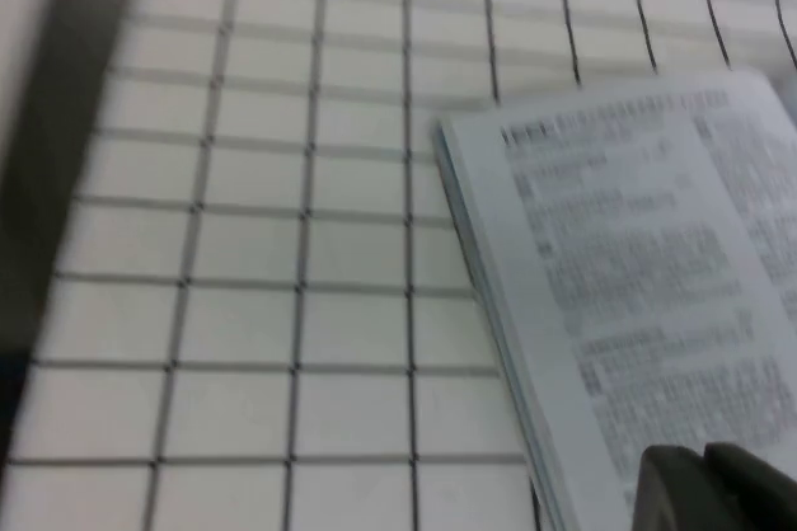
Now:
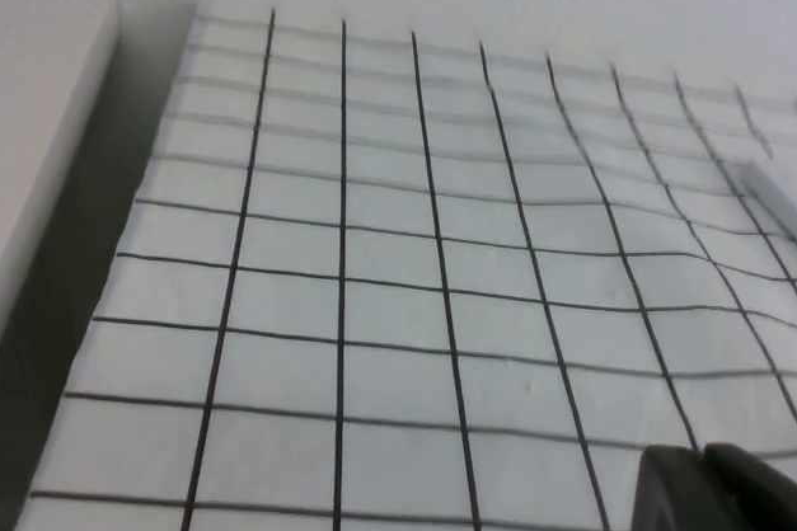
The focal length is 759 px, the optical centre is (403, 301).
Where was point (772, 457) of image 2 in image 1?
hidden
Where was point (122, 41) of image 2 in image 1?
out of view
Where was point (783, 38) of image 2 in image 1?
out of view
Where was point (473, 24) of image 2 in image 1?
out of view
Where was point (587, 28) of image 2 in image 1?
out of view
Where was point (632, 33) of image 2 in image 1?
out of view
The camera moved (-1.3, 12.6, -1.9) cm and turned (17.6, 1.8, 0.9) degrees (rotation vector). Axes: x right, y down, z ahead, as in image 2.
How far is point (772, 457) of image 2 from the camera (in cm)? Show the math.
Same point in image 1: hidden, so can't triangulate
Depth ≈ 31.9 cm
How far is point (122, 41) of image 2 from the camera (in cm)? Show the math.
Same point in image 1: out of view, so can't triangulate
Depth ≈ 57.4 cm
